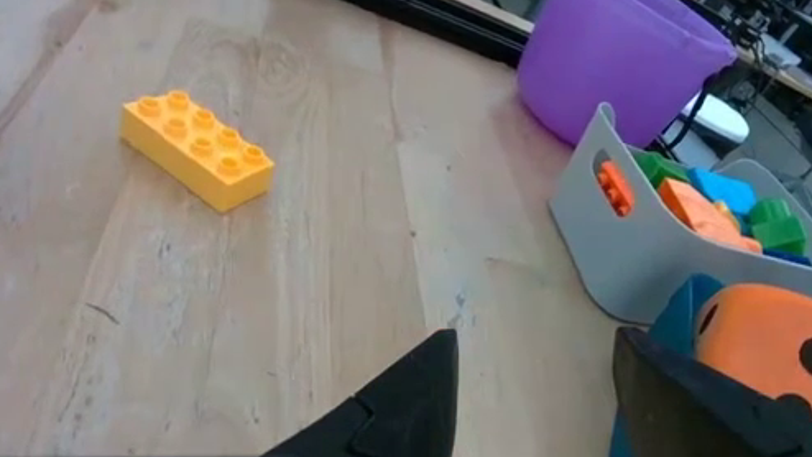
Operator: from the fingertips, is the grey bin at (643, 272) under 0.3 metres away
Reply YES or NO.
Robot: YES
